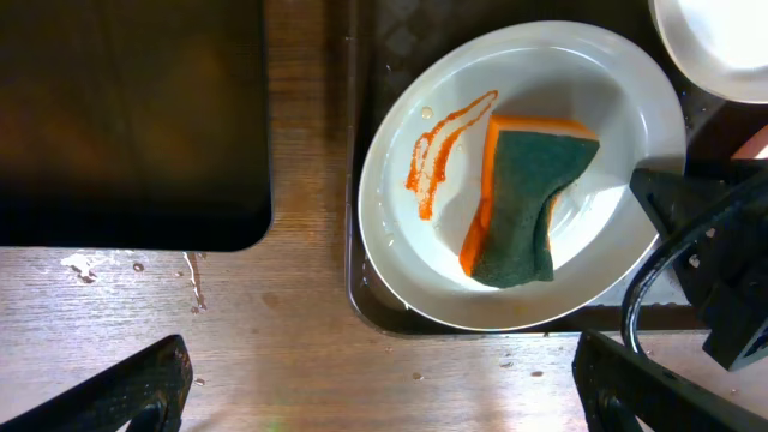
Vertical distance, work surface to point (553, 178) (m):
0.03
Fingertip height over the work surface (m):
0.15
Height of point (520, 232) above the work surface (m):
0.03
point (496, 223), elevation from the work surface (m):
0.02
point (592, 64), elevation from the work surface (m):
0.00
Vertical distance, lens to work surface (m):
0.22
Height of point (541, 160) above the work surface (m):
0.03
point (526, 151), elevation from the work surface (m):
0.03
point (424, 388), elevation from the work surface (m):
0.00
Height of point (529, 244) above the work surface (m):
0.03
